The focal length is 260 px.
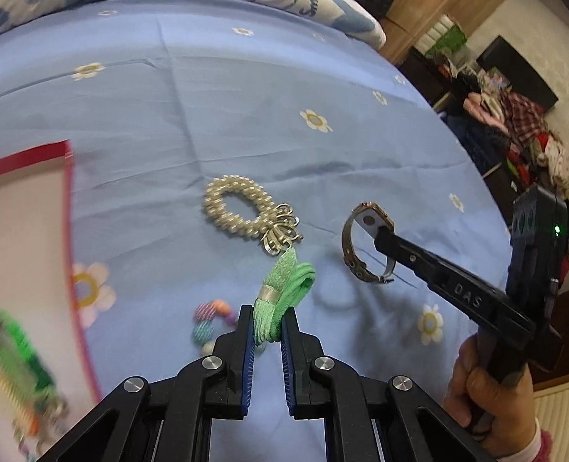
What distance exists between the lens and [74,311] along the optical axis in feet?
0.394

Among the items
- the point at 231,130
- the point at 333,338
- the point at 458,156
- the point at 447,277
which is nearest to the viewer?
the point at 447,277

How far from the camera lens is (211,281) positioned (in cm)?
17.7

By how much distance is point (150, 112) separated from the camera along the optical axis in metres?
0.225

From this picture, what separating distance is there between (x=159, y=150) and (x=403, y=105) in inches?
25.42

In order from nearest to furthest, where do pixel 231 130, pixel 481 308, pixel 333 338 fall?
pixel 481 308
pixel 333 338
pixel 231 130

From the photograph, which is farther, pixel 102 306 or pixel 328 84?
pixel 328 84

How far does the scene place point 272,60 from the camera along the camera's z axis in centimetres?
39.2

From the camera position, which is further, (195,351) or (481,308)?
(195,351)

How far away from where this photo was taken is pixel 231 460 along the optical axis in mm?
114

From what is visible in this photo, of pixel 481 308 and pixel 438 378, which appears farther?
pixel 438 378

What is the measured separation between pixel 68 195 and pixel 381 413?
9.53 inches

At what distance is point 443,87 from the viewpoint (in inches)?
54.66

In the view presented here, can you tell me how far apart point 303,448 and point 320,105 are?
16.72 inches

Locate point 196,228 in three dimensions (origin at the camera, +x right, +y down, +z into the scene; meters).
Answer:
(-0.068, -0.003, 0.192)

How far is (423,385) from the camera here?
200 mm

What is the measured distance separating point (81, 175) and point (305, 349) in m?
0.218

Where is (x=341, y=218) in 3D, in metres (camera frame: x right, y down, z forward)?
(0.059, -0.013, 0.264)

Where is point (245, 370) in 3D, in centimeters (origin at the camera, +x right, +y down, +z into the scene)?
(-1.2, 4.6, 7.5)

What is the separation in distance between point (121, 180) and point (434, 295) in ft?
1.147

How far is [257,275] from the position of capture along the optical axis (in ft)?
0.641

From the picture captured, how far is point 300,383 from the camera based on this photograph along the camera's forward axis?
6.9 cm

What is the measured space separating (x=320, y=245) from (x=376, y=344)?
106mm
